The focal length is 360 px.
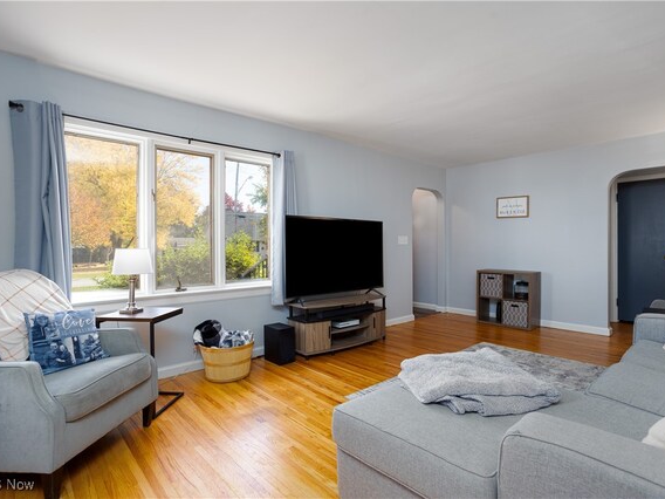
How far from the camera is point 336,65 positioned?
262 centimetres

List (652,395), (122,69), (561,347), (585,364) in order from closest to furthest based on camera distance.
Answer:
(652,395) < (122,69) < (585,364) < (561,347)

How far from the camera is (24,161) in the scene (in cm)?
258

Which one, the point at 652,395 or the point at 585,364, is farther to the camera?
the point at 585,364

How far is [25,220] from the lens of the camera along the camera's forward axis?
101 inches

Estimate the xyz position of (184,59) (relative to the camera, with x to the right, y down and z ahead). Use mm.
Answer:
(-1043, -1344, 2573)

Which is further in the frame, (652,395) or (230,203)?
(230,203)

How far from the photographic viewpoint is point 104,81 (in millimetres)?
2944

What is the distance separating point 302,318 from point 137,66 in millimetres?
2641

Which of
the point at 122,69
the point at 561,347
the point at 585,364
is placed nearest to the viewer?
the point at 122,69

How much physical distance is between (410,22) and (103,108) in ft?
8.04

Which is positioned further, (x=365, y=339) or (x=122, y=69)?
(x=365, y=339)

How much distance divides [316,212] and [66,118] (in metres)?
2.44

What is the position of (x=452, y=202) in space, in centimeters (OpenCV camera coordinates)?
(210, -83, 619)

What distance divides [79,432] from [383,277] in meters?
3.67

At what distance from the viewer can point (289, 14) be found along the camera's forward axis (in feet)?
6.72

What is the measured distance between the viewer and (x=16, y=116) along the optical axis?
257 centimetres

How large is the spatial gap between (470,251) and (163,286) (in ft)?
15.4

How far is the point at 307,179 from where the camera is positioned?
4.23 meters

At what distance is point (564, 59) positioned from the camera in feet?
8.17

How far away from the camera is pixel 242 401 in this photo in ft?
9.03

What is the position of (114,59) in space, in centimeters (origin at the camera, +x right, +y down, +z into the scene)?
(-154, -135, 259)

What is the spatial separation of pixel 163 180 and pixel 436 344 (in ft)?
11.2
